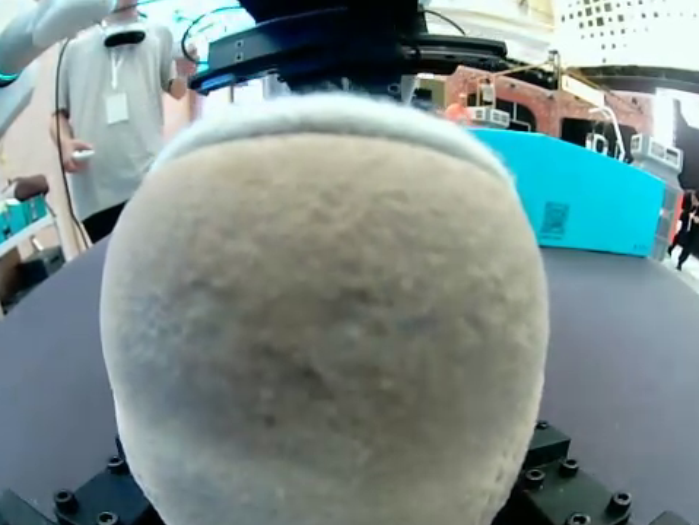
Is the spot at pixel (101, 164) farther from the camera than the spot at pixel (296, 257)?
yes
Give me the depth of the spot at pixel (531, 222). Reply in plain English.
Along the camera's viewing axis, the spot at pixel (531, 222) is 336 millimetres out.
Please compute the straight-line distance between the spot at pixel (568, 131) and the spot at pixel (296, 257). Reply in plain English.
As the crow flies, the spot at pixel (568, 131) to the spot at pixel (296, 257) is 6546 millimetres.
